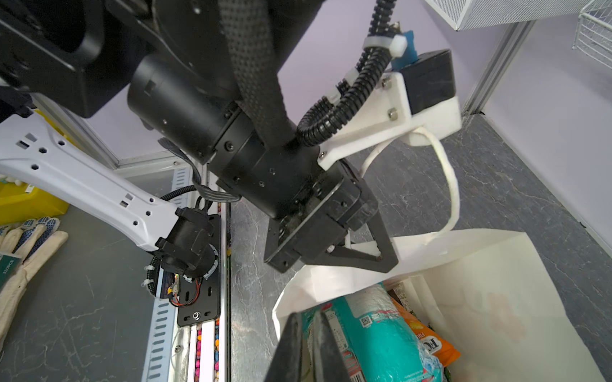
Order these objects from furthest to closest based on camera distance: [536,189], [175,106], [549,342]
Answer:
[536,189]
[549,342]
[175,106]

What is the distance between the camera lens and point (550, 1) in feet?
1.204

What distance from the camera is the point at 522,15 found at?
0.378 m

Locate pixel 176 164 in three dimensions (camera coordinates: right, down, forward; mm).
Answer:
(-338, -64, 631)

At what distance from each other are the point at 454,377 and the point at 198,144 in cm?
35.9

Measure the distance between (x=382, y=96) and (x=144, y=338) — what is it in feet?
1.655

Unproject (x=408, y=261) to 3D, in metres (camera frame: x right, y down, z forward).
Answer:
(0.090, 0.057, 0.213)

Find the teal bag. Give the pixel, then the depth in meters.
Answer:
(386, 339), 0.262 meters

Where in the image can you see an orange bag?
(431,343)

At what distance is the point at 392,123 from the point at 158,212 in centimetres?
32.7

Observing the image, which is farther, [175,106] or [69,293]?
[69,293]

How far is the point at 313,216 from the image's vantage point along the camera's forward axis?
0.135m

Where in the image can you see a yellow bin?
(1, 201)

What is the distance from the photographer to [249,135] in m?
0.141

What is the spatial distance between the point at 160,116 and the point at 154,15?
0.174ft

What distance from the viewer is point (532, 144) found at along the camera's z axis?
584mm

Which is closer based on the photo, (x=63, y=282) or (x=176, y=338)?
(x=176, y=338)

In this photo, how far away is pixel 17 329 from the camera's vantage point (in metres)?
0.426

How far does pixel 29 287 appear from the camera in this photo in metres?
0.465

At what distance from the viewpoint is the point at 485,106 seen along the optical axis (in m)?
0.691
